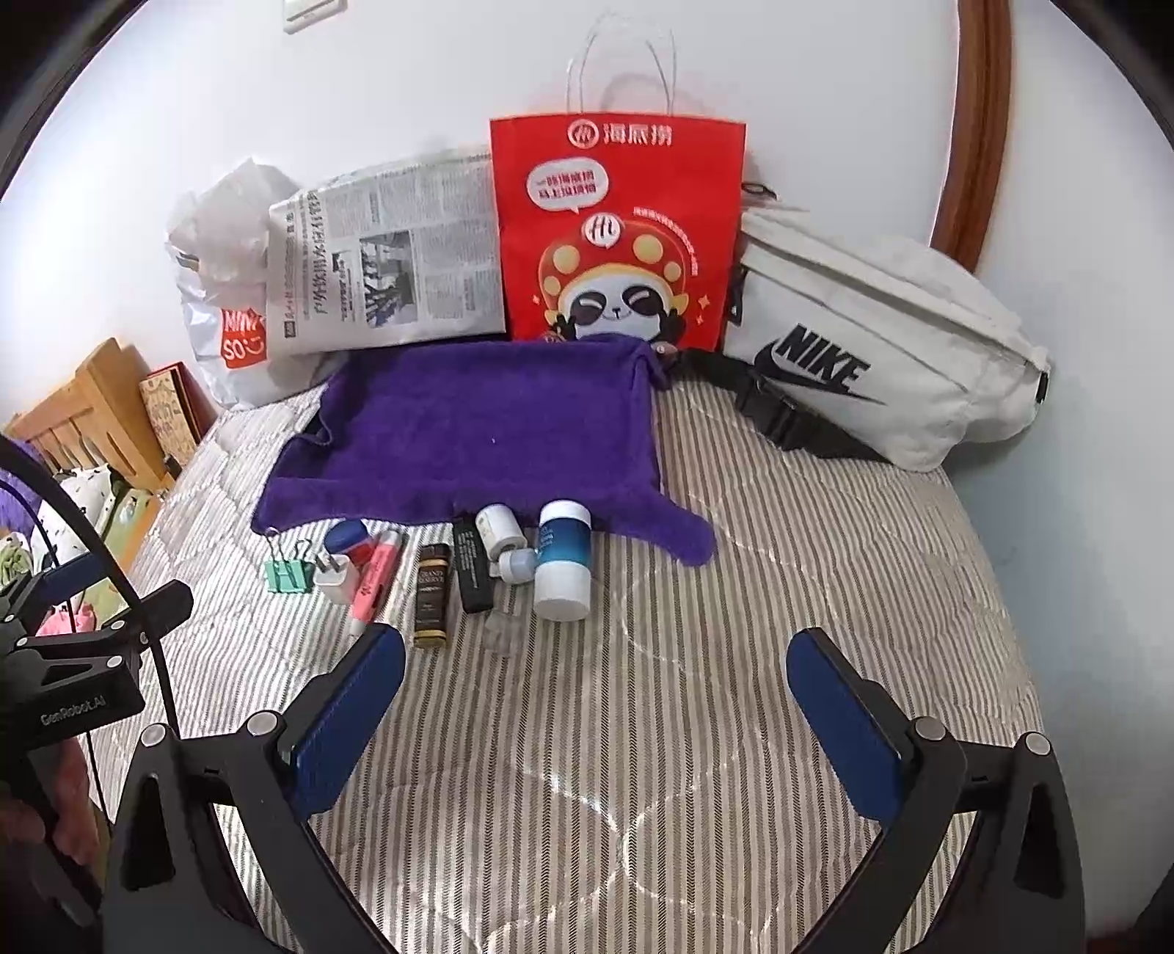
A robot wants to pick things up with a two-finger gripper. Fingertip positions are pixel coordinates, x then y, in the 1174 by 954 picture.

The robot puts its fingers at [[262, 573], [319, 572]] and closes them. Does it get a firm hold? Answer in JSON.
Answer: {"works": true}

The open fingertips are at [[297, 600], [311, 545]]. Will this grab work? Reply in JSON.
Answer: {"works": false, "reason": "slips"}

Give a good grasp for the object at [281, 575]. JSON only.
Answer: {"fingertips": [[283, 608], [293, 553]]}

